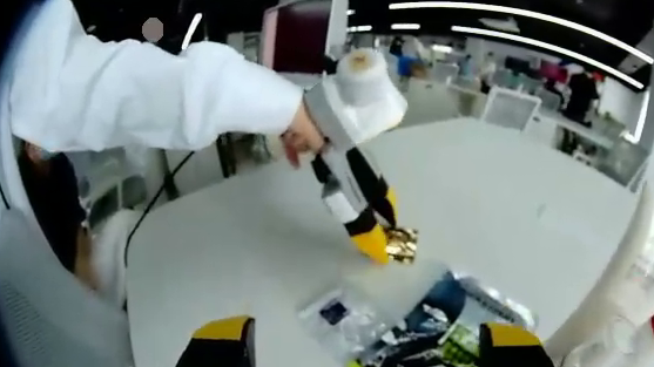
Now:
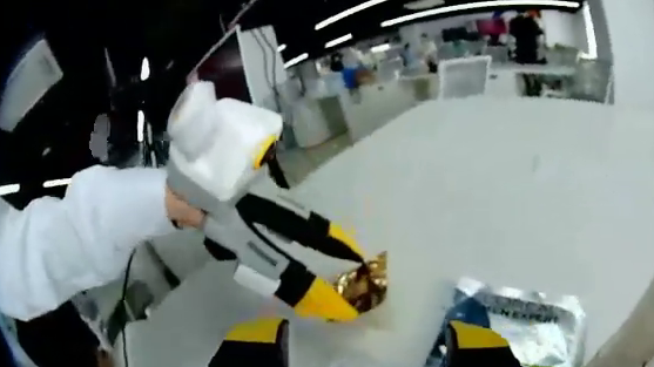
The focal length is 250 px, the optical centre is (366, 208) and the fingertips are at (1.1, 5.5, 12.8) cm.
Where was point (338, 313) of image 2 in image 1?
[376, 253]
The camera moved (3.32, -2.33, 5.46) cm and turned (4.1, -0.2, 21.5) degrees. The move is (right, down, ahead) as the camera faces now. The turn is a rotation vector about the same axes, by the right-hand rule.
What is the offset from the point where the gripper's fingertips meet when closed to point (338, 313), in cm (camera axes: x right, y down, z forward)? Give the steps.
Match in image 1: (376, 253)
Lens distortion: too large to triangulate
Depth by eye: about 17.4 cm
Right of the camera: about -2.1 cm
Down from the camera: about 7.8 cm
From the fingertips = (right, down, depth) - fingertips = (-2.1, 7.8, 17.4) - (1.1, 5.5, 12.8) = (-3.2, 2.3, 4.6) cm
Between the fingers? no
